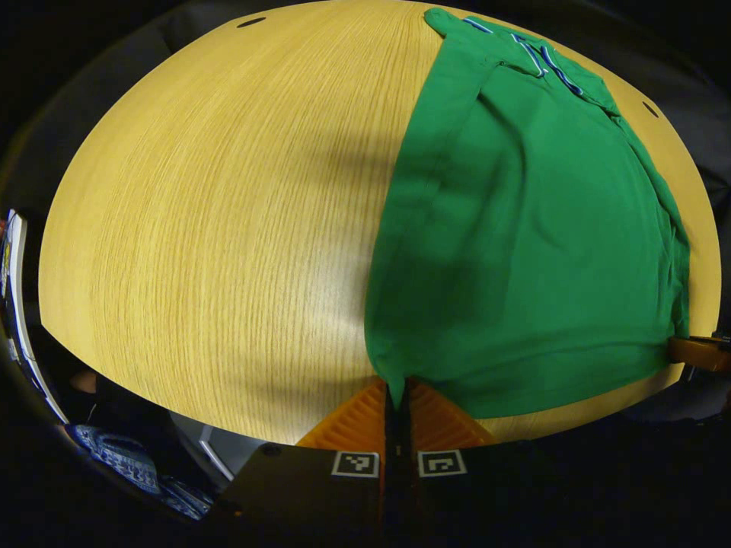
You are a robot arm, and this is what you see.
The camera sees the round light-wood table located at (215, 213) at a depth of 0.127 m.
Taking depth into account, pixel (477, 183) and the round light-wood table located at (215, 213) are 0.157 m apart.
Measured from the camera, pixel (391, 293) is 0.125 m away.
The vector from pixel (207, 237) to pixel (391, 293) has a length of 0.118 m.
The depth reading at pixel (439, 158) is 0.121 m.
